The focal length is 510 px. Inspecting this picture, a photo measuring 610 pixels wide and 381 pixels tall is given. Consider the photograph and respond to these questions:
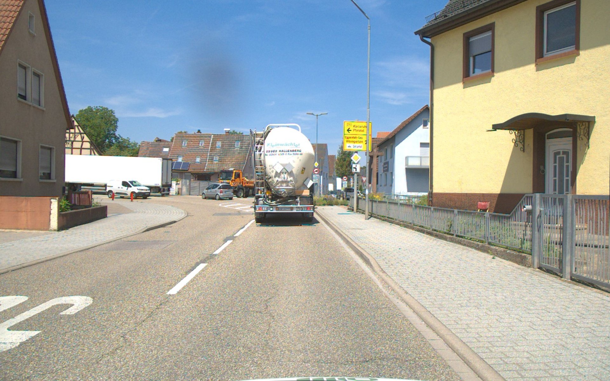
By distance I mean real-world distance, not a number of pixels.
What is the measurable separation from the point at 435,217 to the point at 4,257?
10828mm

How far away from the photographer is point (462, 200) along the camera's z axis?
17.4m

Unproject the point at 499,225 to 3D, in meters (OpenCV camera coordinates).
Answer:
(3.91, 0.76, 10.58)

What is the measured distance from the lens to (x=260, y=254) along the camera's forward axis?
11710 mm

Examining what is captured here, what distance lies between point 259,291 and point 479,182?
11.1 meters

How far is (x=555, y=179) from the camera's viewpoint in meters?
14.5

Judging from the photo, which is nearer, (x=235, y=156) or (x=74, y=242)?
(x=74, y=242)

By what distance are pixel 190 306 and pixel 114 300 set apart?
3.73 ft

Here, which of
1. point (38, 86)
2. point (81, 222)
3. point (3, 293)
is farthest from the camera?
point (38, 86)

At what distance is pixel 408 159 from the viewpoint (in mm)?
46979

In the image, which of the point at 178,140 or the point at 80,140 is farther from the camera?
the point at 178,140

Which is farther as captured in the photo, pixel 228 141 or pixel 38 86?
pixel 228 141

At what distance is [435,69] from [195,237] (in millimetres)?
10260

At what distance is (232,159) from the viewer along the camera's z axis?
71337mm

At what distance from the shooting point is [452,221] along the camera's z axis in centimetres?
1335

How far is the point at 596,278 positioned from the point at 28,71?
20.1 meters

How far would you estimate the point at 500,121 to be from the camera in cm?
1572

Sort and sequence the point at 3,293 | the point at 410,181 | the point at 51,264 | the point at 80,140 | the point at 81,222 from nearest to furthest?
the point at 3,293, the point at 51,264, the point at 81,222, the point at 410,181, the point at 80,140

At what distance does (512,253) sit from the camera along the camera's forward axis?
968cm

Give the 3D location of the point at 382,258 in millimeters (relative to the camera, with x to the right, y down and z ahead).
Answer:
(1463, 1351, 10279)

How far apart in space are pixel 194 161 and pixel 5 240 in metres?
58.0

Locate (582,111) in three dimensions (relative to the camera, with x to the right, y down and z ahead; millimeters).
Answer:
(7205, -1910, 13561)

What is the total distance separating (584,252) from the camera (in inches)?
301
